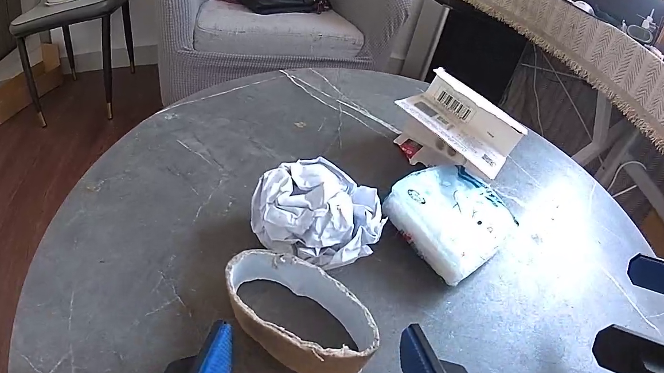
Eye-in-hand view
**Would the opened white carton at (461, 126) have to move leftward in the picture to reach its centre?**
yes

**With zero at the image's left edge, would a horizontal ruler reading at the tissue pack exceed one at the crumpled paper ball?**
yes

**To find the tissue pack in the image after spotting the crumpled paper ball, should I look left or right?**
right

